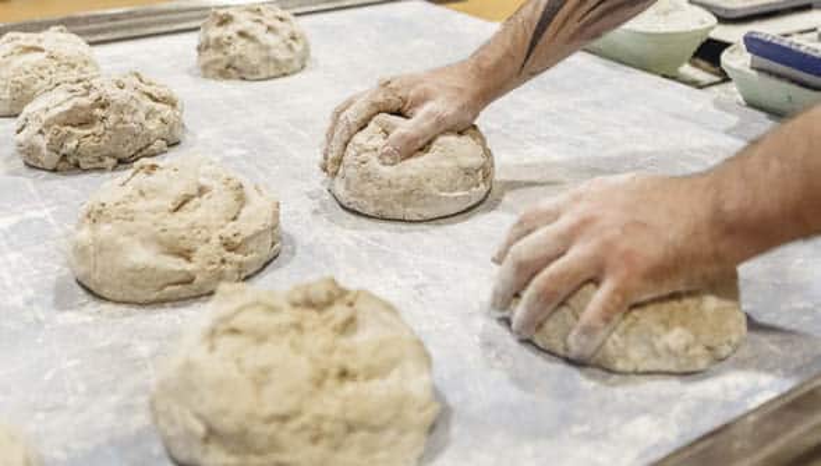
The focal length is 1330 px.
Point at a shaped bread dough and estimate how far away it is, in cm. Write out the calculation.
Position in the image: (658, 331)
Edge pixels: (533, 336), (745, 328)
Size in pixels = sqrt((745 - 533)**2 + (336 - 328)**2) = 212 px
True size ~ 16.5 cm
Distance = focal length * true size / size in pixels = 1330 * 16.5 / 212 = 103.5 cm
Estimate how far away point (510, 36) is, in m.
1.365
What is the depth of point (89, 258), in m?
1.162
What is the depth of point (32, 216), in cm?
130.3
